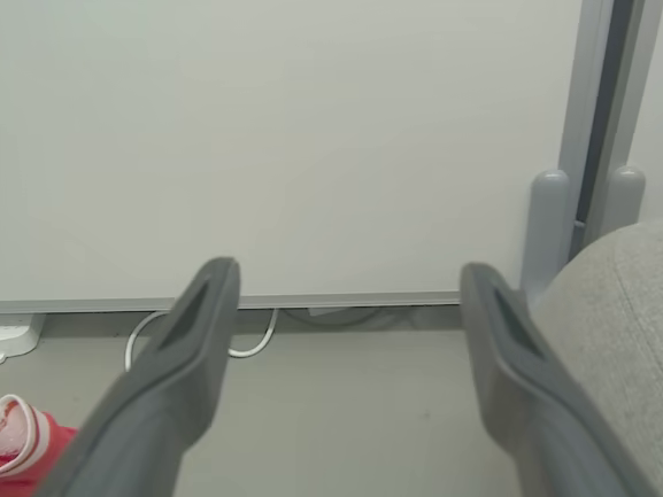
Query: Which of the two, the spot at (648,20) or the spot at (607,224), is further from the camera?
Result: The spot at (607,224)
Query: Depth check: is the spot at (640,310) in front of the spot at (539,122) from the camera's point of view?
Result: Yes
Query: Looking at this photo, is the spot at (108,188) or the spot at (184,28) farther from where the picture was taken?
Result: The spot at (108,188)
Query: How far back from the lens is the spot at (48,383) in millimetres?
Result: Approx. 723mm
